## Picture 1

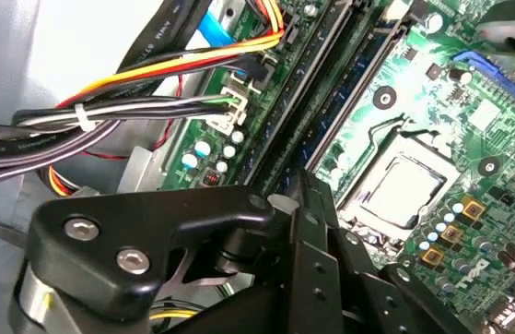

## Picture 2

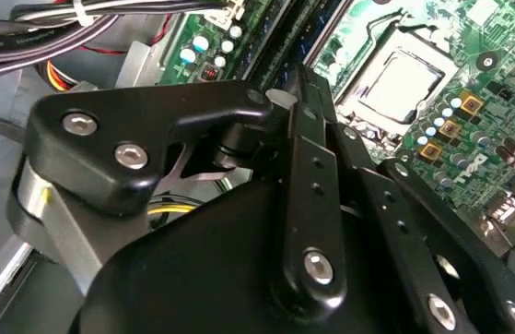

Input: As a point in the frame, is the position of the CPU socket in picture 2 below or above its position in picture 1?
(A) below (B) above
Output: B
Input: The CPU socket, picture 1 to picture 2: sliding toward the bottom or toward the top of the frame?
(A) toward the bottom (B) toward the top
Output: B
